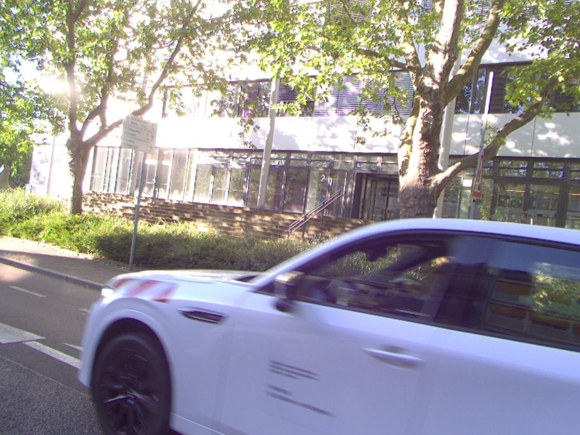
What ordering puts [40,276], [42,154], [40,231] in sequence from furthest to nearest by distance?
[42,154] > [40,231] > [40,276]

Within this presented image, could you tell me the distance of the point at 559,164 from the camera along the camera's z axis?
22462 mm

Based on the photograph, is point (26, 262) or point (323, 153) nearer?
point (26, 262)

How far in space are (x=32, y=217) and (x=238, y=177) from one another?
2269 cm

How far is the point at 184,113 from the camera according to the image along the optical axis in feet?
52.6

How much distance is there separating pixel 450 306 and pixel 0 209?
15017mm

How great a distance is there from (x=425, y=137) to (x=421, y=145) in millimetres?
148

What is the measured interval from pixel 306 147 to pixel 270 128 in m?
3.89

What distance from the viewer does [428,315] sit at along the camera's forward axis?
142 inches

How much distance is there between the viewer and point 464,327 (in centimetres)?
343

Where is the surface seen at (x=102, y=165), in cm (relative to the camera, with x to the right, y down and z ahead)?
(-1347, -357, 3314)

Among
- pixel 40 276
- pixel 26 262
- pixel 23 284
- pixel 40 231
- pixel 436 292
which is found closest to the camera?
pixel 436 292

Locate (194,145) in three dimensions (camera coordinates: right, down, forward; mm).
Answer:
(-5707, -4105, 27674)

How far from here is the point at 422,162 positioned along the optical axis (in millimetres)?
8797

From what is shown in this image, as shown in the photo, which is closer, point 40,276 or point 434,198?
point 434,198

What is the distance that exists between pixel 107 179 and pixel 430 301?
3332 centimetres

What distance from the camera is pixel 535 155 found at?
18910 millimetres

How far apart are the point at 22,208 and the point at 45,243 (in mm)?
2005

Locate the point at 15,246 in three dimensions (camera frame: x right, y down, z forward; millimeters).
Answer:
(-7584, 774, 12623)

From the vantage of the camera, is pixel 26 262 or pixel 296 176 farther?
pixel 296 176

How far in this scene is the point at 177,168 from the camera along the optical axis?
1329 inches

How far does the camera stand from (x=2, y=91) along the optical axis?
2073 centimetres

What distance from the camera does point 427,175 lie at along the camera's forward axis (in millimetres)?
8785
